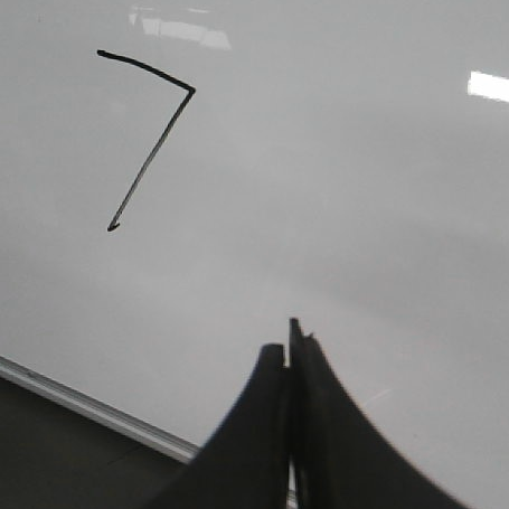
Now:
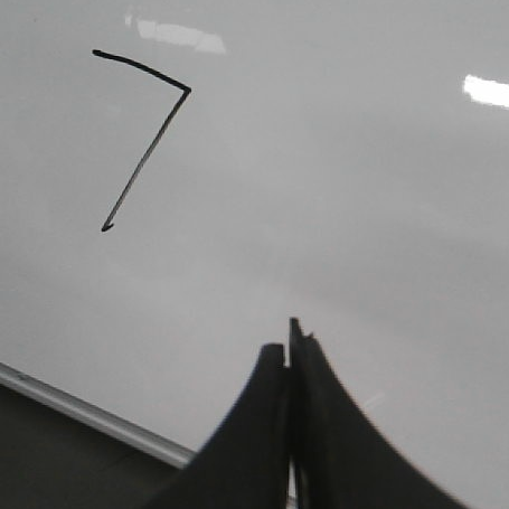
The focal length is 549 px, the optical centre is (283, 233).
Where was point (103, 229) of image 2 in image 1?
[109, 229]
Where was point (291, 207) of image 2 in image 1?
[296, 205]
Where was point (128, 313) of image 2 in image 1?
[134, 311]
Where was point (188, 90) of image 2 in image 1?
[192, 90]
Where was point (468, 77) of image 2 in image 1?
[473, 75]
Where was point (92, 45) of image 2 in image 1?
[96, 45]
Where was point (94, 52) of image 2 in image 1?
[98, 52]
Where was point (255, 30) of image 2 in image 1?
[259, 28]
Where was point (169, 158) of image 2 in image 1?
[174, 156]
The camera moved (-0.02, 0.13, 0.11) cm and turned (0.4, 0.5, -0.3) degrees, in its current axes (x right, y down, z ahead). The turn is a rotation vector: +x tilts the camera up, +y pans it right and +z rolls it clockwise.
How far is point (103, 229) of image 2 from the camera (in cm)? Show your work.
Same point in image 1: (109, 229)
Lens distortion: small
With the camera's turn undone = (109, 229) rotated by (-0.4, -0.5, 0.3) degrees = (104, 232)
Shift in y = 232 - 229 = 3 px, too small to triangulate
Depth ≈ 40.9 cm
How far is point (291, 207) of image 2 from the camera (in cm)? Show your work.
Same point in image 1: (296, 205)
Lens distortion: small
With the camera's turn undone = (296, 205) rotated by (-0.4, -0.5, 0.3) degrees = (291, 209)
Shift in y = 209 - 207 = 2 px, too small to triangulate
Depth ≈ 35.2 cm
